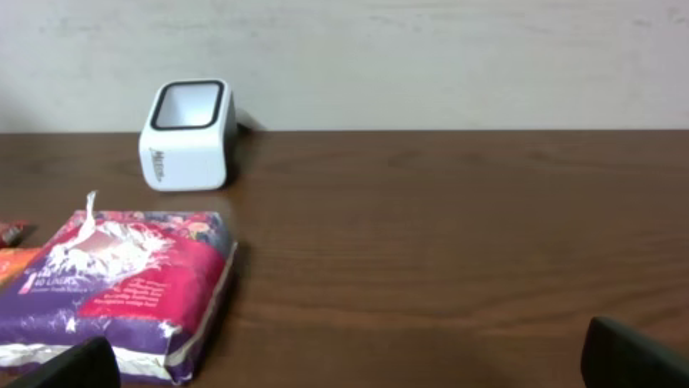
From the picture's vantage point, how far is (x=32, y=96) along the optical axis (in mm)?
635

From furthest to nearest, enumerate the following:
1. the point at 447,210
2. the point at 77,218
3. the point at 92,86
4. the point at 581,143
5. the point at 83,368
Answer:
the point at 92,86, the point at 581,143, the point at 447,210, the point at 77,218, the point at 83,368

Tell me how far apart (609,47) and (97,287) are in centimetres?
56.4

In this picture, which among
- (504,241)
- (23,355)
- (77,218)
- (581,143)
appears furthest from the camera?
(581,143)

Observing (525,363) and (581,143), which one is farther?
(581,143)

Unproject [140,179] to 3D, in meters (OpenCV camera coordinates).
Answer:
(-0.232, -0.017, 0.523)

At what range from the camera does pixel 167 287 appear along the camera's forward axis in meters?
0.28

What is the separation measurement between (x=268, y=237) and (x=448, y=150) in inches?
10.00

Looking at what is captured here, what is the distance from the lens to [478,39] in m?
0.54

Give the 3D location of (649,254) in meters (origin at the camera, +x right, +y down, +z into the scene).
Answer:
(0.249, 0.050, 0.377)

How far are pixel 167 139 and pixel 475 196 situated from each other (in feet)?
1.03

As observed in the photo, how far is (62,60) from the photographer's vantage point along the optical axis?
603 mm

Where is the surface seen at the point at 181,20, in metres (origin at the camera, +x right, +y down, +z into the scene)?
(-0.198, -0.211, 0.561)

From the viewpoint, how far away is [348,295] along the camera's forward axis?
347 millimetres

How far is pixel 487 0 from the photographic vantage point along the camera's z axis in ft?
1.70

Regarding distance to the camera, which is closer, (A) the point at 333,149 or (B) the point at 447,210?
(B) the point at 447,210

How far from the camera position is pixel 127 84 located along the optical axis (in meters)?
0.61

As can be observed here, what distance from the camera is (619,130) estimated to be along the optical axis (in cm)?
58.3

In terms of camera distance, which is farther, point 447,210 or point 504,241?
point 447,210

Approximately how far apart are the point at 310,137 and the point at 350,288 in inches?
11.40

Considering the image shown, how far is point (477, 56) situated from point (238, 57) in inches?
11.43

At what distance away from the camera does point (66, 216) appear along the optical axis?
0.46 m

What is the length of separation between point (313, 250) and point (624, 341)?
1.063ft
